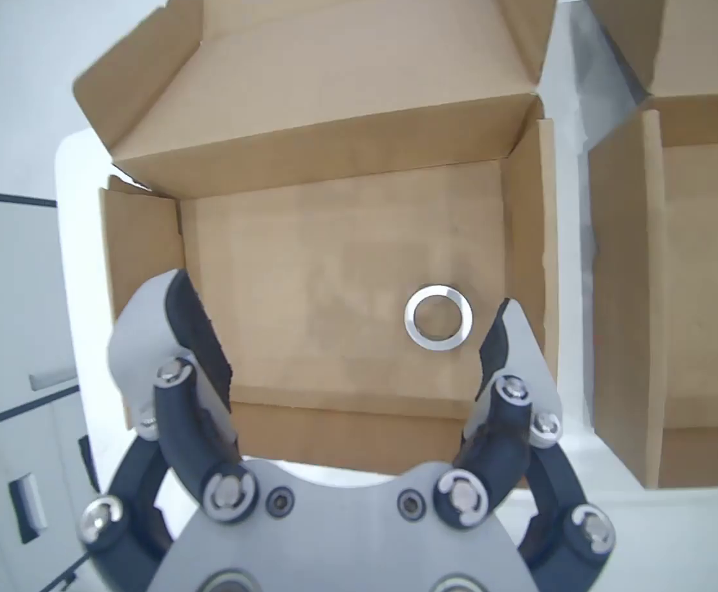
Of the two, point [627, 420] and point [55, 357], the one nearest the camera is point [627, 420].
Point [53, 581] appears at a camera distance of four hundred seventy-eight millimetres.
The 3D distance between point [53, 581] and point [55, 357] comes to four hundred fourteen millimetres.
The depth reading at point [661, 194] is one hundred fifty-three millimetres.
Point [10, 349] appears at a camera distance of four hundred forty-four millimetres.
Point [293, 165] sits two hundred thirty-nine millimetres from the camera.
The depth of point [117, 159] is two hundred thirty millimetres.
